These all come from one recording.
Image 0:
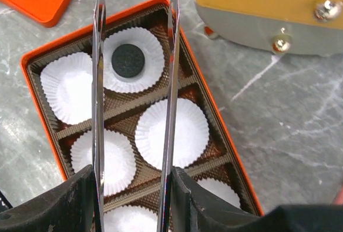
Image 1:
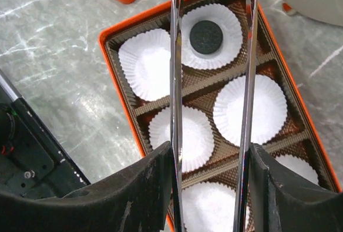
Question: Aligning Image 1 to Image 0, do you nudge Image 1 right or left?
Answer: left

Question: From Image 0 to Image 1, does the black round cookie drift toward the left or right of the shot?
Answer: right

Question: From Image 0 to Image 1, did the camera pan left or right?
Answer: left

